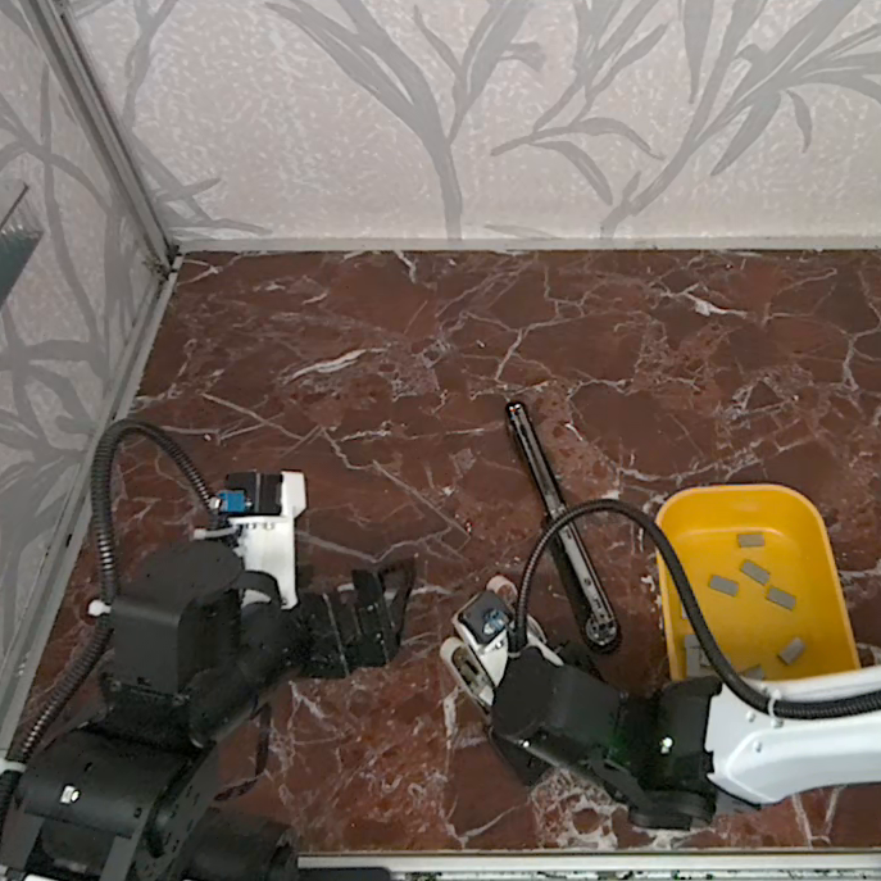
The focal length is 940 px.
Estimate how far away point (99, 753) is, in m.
0.505
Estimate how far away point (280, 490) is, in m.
0.643
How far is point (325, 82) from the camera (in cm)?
108.6
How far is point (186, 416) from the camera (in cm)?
107.0
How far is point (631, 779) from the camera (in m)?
0.620
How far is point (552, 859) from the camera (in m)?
0.791
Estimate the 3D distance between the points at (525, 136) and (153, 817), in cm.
84.5
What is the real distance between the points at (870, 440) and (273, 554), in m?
0.681
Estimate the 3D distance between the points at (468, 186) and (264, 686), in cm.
74.4
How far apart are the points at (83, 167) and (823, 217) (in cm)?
92.0
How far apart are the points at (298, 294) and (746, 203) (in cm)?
59.0
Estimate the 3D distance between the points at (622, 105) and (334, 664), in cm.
72.7
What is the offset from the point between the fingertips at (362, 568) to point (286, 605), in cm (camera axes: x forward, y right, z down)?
-10.1, -2.8, -0.1
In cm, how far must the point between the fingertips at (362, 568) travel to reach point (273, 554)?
10.7
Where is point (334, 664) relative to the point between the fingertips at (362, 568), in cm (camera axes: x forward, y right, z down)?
-10.1, 0.3, 3.9
